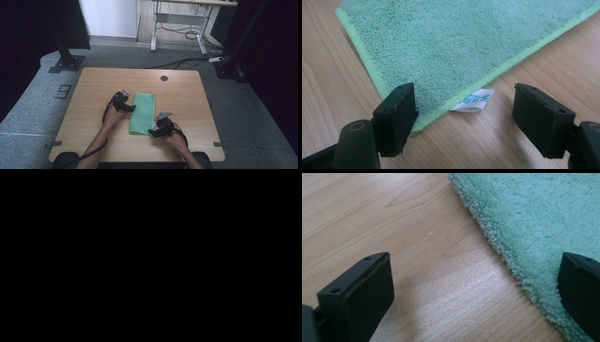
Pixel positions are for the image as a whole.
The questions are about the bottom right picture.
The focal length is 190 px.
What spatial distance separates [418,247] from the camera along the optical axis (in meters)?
0.12

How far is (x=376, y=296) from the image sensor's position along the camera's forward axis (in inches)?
3.12

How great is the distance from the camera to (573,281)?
7.7 cm

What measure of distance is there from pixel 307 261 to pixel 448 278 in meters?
0.09

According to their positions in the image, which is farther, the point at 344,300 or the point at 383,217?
the point at 383,217

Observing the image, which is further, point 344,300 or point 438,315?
point 438,315

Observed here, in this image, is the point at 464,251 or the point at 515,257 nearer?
the point at 515,257

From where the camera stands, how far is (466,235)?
0.12 m

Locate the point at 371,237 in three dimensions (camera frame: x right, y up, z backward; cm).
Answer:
(-5.0, 1.2, -12.5)

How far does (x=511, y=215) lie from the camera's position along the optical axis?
0.335ft

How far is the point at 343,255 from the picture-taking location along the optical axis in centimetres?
12.1

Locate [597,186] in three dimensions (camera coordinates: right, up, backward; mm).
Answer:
(89, 43, -112)

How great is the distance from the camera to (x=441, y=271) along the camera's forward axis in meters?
0.11

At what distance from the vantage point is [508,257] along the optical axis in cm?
9.6

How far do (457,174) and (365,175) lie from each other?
8.0cm

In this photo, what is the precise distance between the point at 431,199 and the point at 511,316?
0.09 metres

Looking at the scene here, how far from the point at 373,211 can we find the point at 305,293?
63 millimetres

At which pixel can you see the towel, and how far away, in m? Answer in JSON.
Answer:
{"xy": [559, 207], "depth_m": 0.106}
